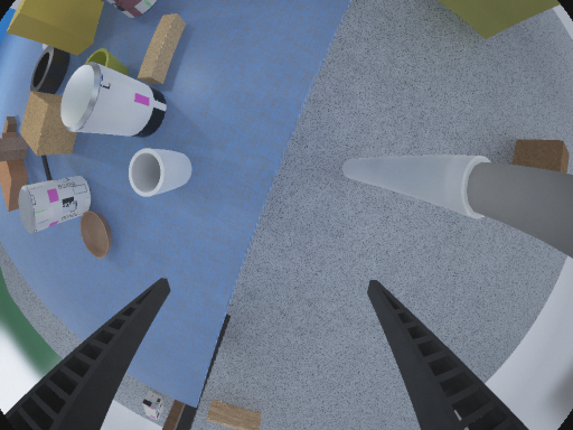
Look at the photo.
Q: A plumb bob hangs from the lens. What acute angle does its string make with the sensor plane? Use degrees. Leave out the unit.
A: 76
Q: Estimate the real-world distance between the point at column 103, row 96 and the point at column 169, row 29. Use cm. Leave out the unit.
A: 13.9
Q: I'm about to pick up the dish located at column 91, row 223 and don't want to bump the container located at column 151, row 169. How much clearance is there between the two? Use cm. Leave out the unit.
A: 13.3
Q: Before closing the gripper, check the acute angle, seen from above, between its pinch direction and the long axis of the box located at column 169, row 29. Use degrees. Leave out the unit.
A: 76
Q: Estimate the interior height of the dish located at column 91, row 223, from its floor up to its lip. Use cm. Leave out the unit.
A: 1.4
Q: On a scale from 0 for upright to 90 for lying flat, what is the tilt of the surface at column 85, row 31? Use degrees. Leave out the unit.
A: 0
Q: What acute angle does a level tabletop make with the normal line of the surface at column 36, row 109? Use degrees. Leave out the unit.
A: 90
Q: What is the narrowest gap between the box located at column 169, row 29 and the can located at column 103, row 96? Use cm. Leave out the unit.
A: 0.8
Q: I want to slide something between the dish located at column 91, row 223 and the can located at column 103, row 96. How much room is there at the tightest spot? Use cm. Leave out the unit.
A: 13.7
